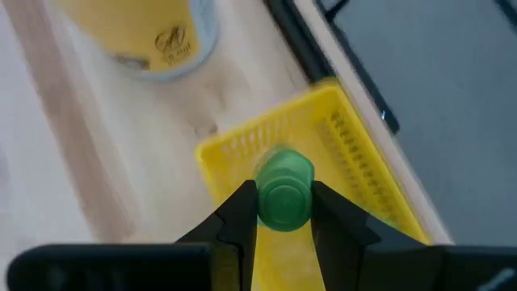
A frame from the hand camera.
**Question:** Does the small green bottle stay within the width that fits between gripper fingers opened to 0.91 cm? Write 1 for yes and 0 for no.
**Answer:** 0

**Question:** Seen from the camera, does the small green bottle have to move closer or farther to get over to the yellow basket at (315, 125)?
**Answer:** farther

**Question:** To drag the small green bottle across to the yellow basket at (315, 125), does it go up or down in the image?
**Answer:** up

